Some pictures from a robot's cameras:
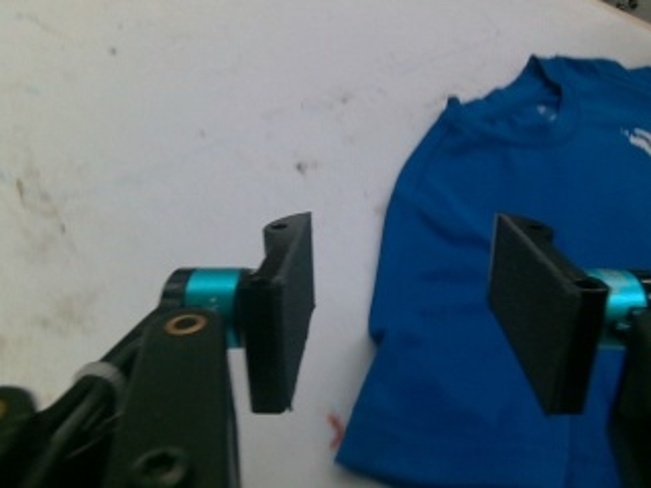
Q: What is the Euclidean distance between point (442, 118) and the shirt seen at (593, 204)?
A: 104 mm
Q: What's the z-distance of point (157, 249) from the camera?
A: 196 mm
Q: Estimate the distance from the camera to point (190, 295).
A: 83 mm
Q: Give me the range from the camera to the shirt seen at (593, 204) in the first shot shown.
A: 248 mm
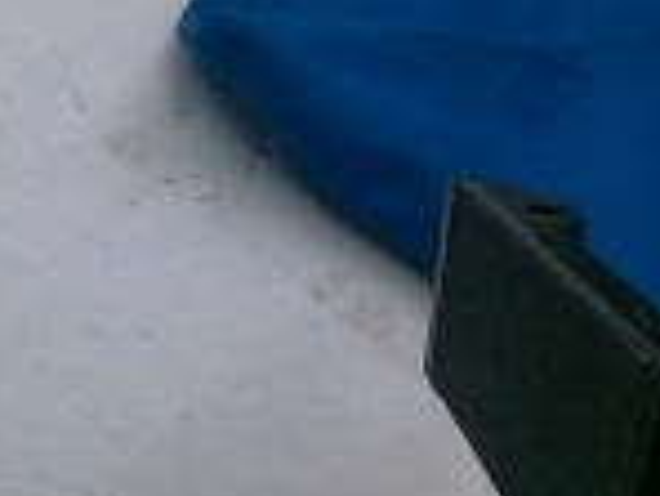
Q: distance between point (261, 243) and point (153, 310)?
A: 24 mm
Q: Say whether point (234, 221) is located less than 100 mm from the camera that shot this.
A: no
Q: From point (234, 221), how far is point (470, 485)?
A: 56 mm
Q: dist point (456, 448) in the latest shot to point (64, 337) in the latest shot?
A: 60 mm
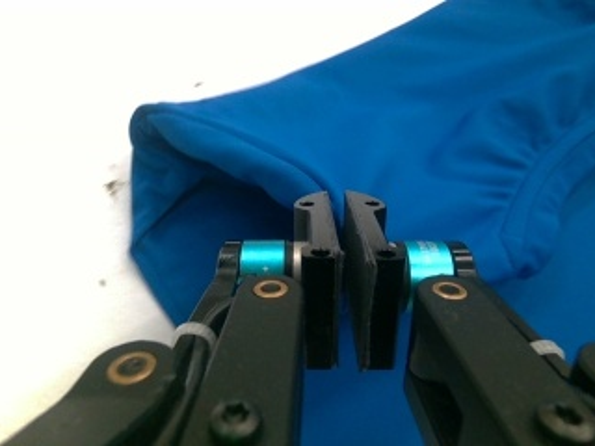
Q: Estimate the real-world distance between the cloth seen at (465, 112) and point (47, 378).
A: 215 mm
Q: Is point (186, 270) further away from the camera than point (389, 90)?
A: no
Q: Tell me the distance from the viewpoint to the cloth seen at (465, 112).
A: 209 mm
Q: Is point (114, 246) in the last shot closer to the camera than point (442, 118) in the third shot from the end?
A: yes
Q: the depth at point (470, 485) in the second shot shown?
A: 146 mm
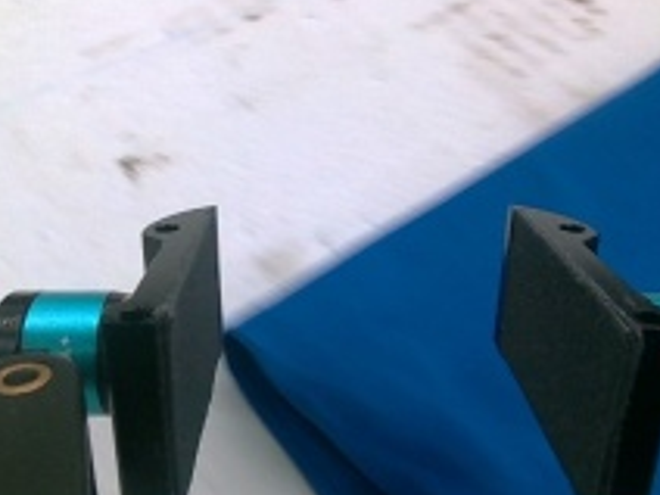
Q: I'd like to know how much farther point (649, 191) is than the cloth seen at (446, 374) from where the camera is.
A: 45 mm
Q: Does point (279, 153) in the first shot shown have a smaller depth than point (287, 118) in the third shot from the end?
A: no
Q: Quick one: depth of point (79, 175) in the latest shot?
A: 183 mm
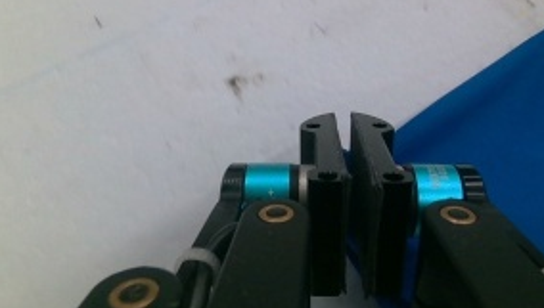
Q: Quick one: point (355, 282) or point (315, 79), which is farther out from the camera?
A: point (315, 79)
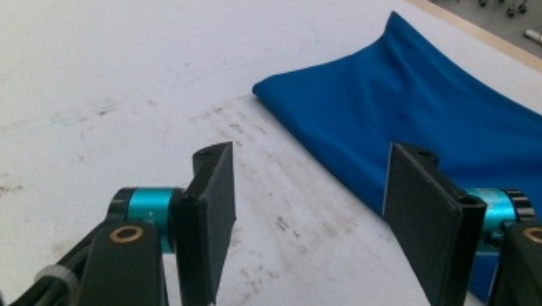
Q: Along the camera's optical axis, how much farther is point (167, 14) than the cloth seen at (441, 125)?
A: 72 mm
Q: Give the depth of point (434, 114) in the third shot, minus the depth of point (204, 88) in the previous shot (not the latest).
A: 62 mm
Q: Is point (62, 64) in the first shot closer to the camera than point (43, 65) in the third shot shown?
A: no
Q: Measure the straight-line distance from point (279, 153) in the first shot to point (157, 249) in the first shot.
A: 87 mm
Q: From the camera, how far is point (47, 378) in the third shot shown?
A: 129 mm
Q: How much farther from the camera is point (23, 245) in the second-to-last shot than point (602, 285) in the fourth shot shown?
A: 34 mm
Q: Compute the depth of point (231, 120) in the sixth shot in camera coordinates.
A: 255 mm
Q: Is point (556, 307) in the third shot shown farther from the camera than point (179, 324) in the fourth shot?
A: yes
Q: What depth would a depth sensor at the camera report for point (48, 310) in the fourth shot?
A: 83 mm
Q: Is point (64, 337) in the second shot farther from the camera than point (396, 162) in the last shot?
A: yes
